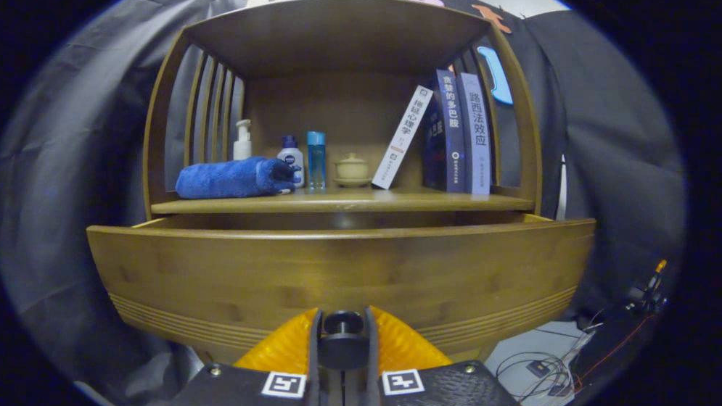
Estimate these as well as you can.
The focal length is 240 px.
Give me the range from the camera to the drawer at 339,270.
From where the picture was taken, the drawer at 339,270 is about 15 cm away.
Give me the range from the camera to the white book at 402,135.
From where the picture was taken, the white book at 402,135 is about 43 cm away.
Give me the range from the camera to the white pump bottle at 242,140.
From where the picture was taken, the white pump bottle at 242,140 is about 47 cm away.
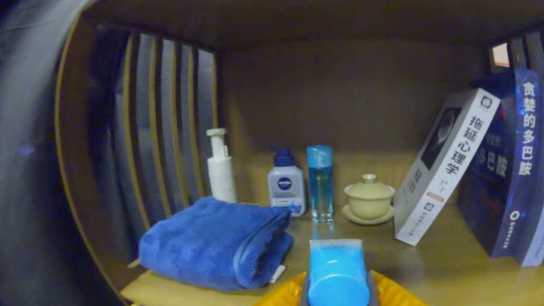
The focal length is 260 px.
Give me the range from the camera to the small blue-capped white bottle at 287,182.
From where the picture was taken, the small blue-capped white bottle at 287,182 is about 43 cm away.
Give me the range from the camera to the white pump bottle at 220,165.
From where the picture was taken, the white pump bottle at 220,165 is about 43 cm away.
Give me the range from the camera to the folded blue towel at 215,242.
From where the picture was taken, the folded blue towel at 215,242 is about 26 cm away.
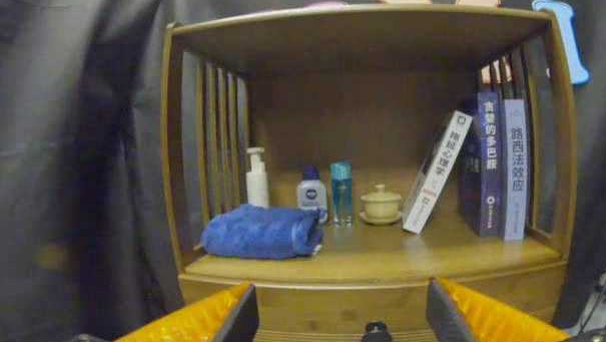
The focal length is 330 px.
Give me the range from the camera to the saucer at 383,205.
From where the picture was taken, the saucer at 383,205 is about 62 cm away.
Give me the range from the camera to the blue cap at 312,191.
From where the picture was taken, the blue cap at 312,191 is about 68 cm away.
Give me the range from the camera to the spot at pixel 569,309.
From where the picture was taken, the spot at pixel 569,309 is about 81 cm away.
